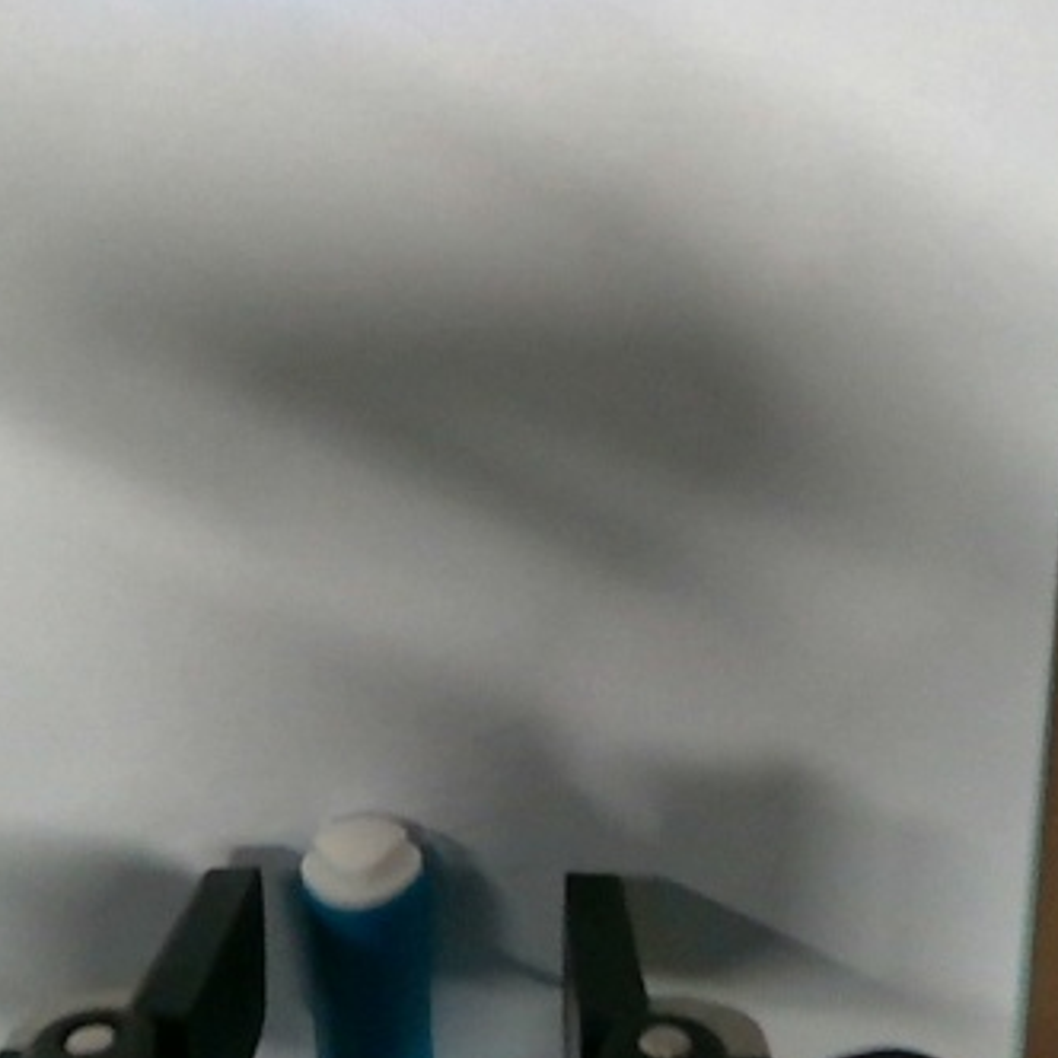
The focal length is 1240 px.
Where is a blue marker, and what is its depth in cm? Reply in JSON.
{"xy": [361, 868], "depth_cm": 15.2}
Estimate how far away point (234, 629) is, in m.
0.16
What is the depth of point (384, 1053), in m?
0.16
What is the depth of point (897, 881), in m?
0.16
